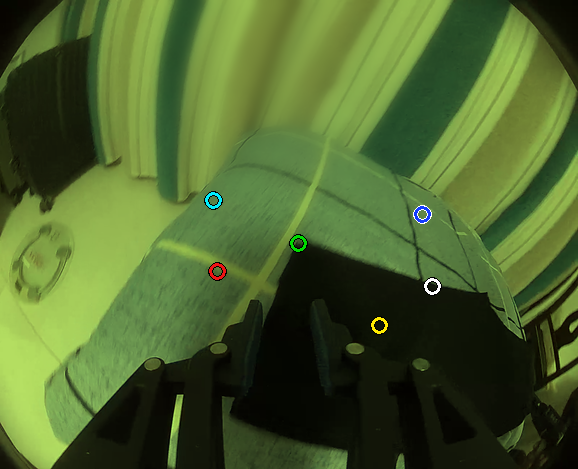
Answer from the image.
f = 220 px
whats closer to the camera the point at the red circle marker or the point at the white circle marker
The point at the red circle marker
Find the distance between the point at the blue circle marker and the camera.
34.5 centimetres
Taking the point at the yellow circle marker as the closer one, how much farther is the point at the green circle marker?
3.1 centimetres
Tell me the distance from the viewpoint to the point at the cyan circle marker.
22.4 centimetres
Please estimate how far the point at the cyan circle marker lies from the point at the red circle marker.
9.5 centimetres
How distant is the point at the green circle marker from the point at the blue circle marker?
28.0 centimetres
